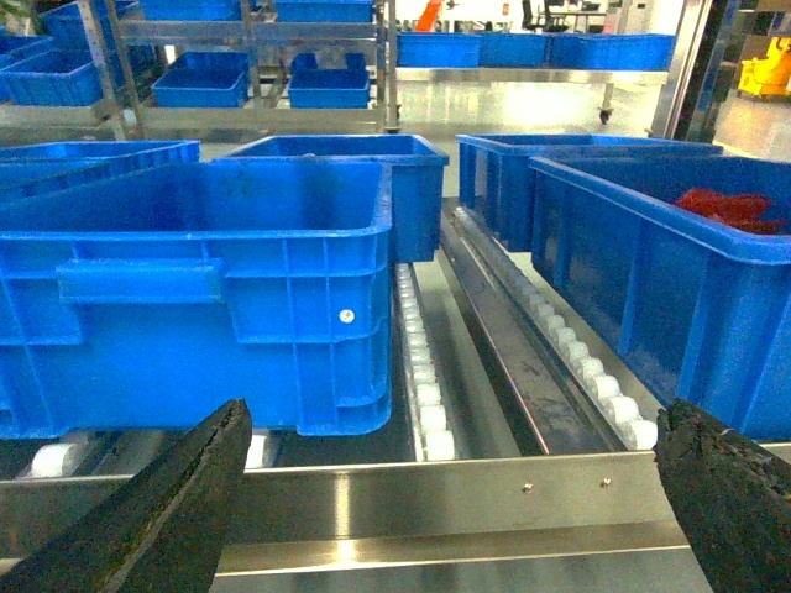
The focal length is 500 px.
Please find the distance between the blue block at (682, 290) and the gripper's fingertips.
About 36.3 cm.

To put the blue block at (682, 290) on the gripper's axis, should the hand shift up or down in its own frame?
Down.

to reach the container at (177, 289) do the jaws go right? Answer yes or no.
No

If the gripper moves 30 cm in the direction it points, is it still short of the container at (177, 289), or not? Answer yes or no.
No

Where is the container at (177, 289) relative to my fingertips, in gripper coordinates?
Left by 15.5 cm; down by 7.8 cm; forward by 20.2 cm.

